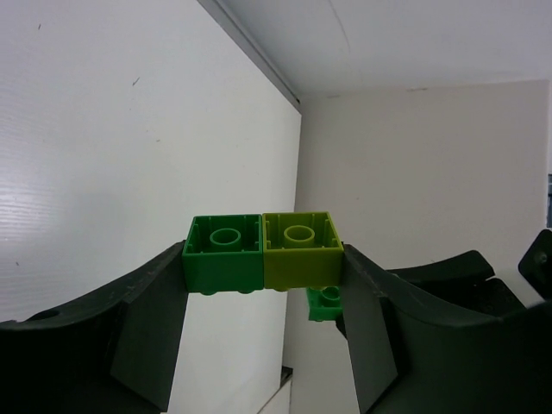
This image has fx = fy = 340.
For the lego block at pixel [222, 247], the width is 3 centimetres.
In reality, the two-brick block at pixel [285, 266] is 3 centimetres wide.
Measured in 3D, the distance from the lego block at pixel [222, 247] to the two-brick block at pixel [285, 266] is 3 centimetres.
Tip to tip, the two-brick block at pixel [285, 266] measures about 6 centimetres.
